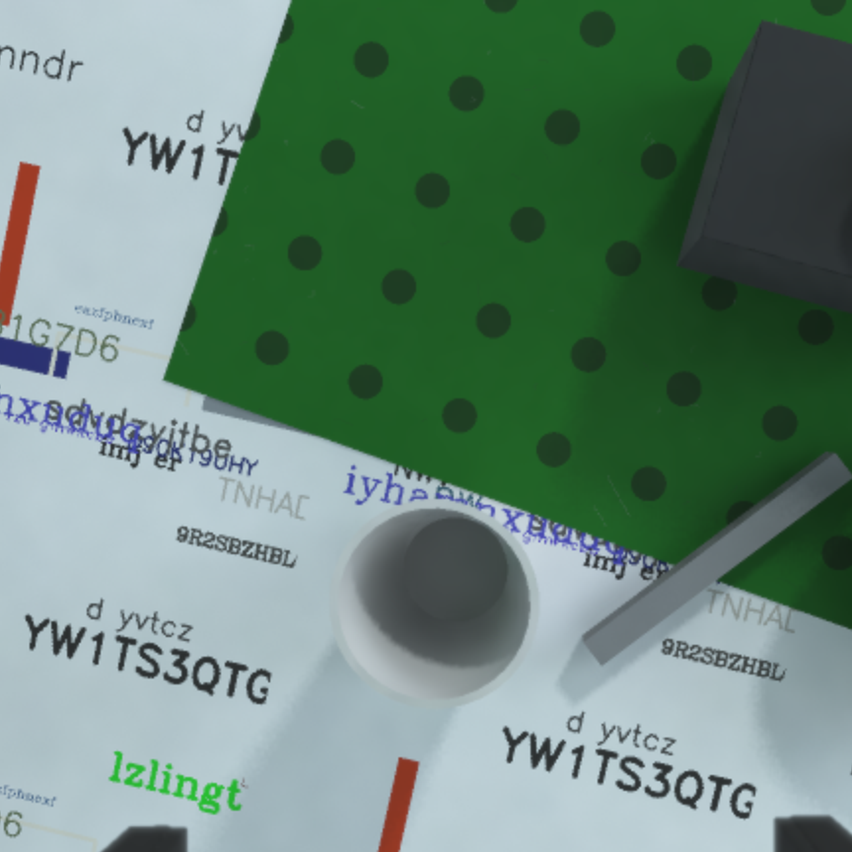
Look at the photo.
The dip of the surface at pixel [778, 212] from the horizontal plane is 0°.
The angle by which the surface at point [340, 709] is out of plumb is 90°.
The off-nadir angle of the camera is 7°.
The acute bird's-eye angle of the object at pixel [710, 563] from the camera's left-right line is 38°.
